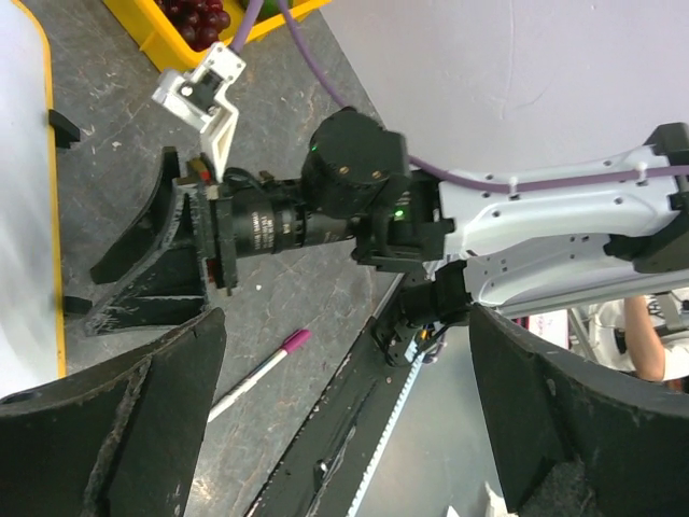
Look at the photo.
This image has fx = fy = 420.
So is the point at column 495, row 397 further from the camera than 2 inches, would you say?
Yep.
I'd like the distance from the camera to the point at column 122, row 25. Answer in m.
0.440
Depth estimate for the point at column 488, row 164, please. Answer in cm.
82.0
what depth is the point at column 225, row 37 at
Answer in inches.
21.6
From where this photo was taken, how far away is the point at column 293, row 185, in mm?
318
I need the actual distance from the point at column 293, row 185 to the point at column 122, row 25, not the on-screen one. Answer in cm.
30.1
